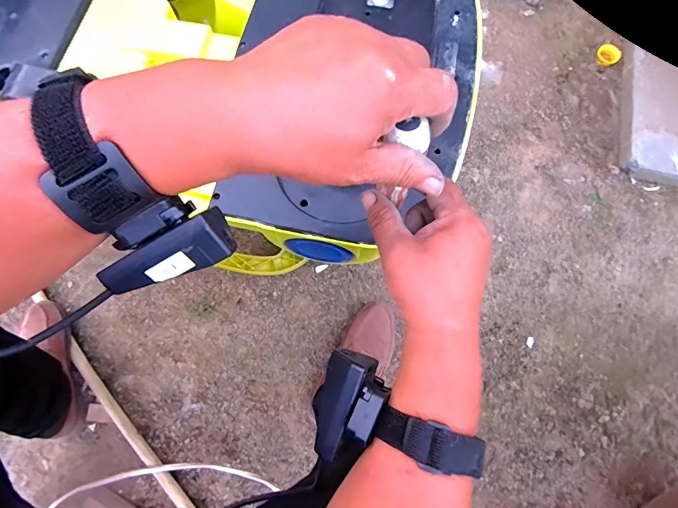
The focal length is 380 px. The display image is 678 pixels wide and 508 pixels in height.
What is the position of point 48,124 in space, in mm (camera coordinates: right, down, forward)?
(-126, -56, 164)

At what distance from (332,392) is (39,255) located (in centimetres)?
18.7

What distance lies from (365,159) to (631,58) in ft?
3.599

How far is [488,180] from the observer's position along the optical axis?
2.868 feet

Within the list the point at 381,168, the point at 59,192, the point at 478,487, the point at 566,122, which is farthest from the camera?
the point at 566,122

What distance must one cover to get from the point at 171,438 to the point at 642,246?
41.61 inches

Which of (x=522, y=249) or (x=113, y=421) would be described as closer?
(x=113, y=421)

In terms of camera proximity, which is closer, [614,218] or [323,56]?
[323,56]

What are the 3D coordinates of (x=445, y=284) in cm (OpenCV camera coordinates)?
(7.0, 2.0, 25.0)

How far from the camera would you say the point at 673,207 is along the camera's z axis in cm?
85.2

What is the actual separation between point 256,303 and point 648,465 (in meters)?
0.809

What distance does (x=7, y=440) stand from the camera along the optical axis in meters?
0.724

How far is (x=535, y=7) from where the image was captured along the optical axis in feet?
3.232

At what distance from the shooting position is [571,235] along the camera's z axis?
83.8 centimetres

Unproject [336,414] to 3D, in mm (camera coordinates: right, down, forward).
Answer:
(-1, 108, 255)

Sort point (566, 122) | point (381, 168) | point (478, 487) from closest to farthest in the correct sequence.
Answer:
1. point (381, 168)
2. point (478, 487)
3. point (566, 122)

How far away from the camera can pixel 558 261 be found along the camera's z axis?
0.822 m

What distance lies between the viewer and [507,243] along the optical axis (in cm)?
83.0

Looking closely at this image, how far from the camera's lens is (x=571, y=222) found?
2.770ft

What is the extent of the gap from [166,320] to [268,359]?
23.0cm

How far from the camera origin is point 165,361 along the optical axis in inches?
30.21

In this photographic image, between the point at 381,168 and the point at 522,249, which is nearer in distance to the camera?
the point at 381,168

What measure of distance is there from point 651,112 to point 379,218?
3.087 ft
